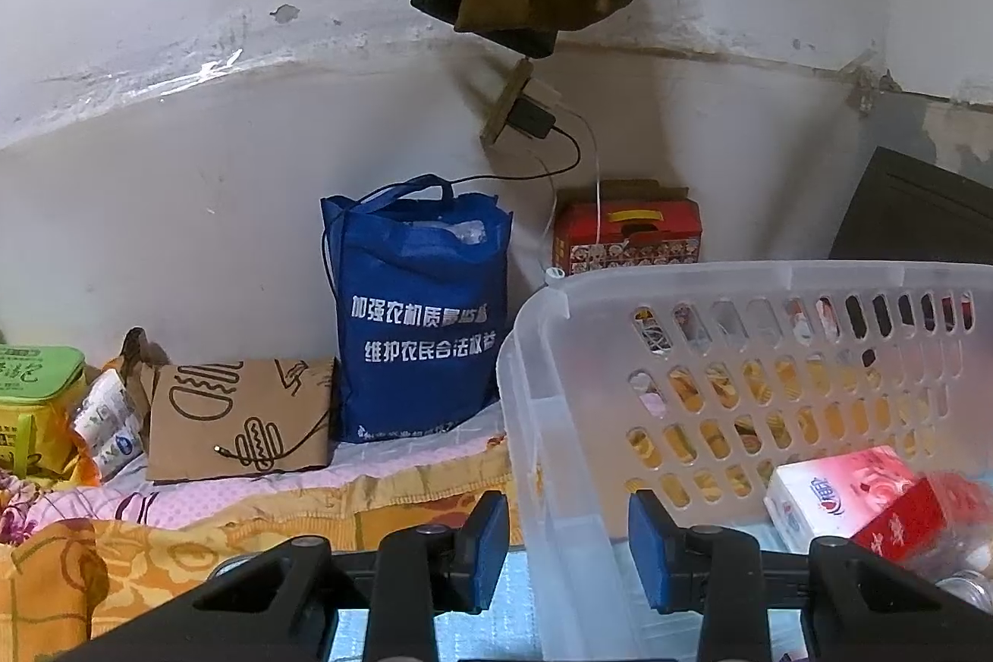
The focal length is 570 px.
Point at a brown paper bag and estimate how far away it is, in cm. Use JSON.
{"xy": [234, 418], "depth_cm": 75.6}
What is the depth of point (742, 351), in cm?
22.5
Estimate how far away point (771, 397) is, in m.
0.24
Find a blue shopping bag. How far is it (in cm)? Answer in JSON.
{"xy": [419, 271], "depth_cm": 72.5}
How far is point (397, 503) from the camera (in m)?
0.64
